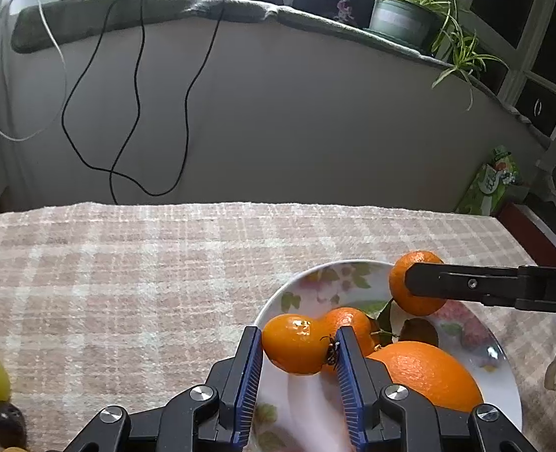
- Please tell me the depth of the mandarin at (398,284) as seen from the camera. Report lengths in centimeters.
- 16.5 cm
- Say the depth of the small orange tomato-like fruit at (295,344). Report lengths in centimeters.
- 10.6 cm
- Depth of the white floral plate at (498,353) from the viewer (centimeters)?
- 15.8 cm
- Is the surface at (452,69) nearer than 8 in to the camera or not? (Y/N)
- N
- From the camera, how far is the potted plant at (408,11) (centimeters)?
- 47.8 cm
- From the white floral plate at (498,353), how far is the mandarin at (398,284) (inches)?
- 3.9 in
